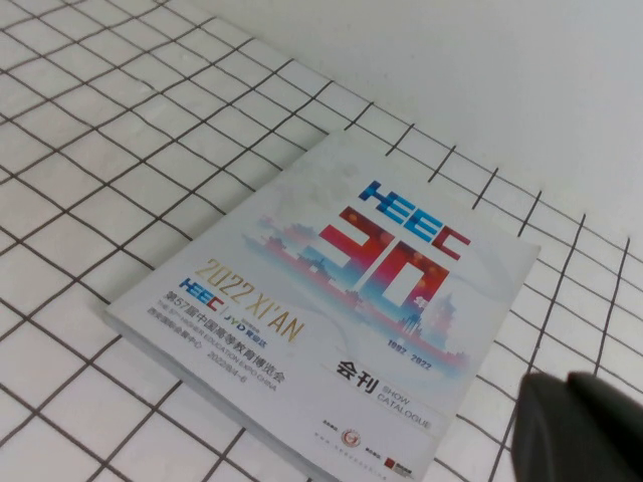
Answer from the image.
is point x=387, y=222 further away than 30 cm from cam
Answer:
Yes
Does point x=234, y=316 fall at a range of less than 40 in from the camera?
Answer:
Yes
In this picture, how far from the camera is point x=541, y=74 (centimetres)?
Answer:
54.9 cm
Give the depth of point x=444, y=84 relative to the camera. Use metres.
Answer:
0.600 m
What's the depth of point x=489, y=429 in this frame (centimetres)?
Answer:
42.2 cm
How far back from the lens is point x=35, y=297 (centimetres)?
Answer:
38.7 cm
